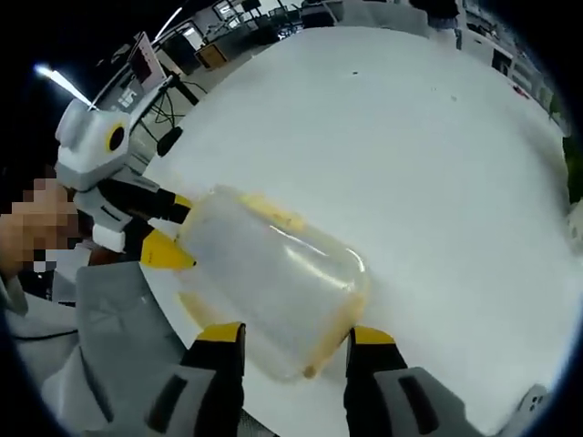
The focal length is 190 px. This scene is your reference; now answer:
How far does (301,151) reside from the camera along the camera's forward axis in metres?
0.251

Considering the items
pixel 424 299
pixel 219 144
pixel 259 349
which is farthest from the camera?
pixel 219 144

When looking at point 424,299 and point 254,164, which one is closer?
point 424,299

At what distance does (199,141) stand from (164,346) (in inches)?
16.72

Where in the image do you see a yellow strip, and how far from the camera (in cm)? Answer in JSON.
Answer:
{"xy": [273, 212], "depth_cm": 23.2}

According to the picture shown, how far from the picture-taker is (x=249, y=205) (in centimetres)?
24.6

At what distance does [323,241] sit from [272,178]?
4.54 inches

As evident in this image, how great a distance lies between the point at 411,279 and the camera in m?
0.160

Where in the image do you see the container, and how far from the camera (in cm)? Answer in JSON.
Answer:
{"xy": [273, 283], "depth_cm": 19.0}

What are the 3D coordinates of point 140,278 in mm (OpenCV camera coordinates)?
(-325, 95, 309)

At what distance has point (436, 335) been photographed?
0.131 metres

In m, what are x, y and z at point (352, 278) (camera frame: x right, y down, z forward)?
(0.057, 0.043, 0.175)

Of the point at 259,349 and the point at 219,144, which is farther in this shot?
the point at 219,144

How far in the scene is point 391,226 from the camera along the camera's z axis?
183mm

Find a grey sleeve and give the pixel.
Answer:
(118,336)

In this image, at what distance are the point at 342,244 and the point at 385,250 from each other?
1.80 inches

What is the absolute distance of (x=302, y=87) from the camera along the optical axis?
0.309 meters

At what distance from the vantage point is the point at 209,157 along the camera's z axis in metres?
0.326

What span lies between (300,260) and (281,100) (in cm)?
31.7

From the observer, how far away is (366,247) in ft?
0.609
